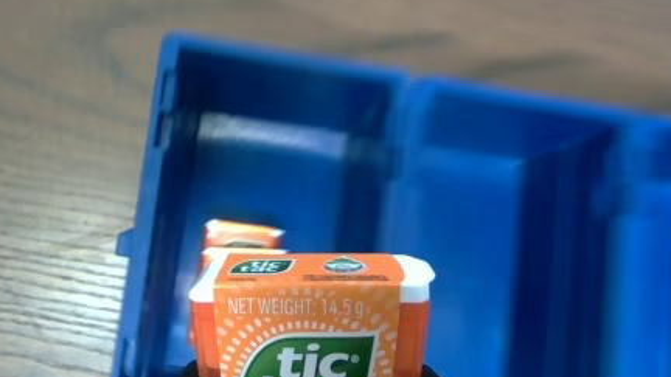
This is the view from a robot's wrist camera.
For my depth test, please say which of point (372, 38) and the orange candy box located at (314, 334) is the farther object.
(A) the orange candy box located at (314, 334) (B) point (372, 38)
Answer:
B
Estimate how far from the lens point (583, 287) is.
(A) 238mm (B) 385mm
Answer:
A
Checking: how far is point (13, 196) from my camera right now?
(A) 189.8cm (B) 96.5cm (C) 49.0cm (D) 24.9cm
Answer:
D
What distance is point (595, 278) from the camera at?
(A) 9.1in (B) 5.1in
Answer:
A
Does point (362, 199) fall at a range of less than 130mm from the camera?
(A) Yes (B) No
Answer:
B
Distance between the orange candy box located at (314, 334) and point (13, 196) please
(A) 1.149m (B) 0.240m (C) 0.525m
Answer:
B
